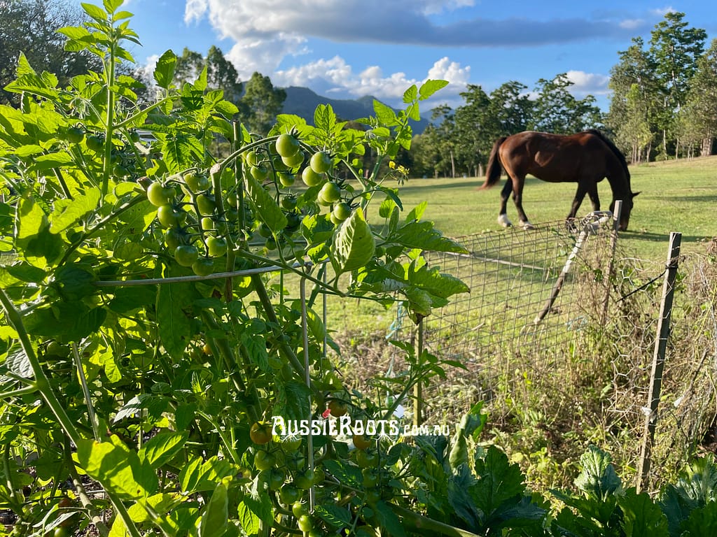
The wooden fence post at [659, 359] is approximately 1.7 in in width.
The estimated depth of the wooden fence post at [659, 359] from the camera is 114.4 in.
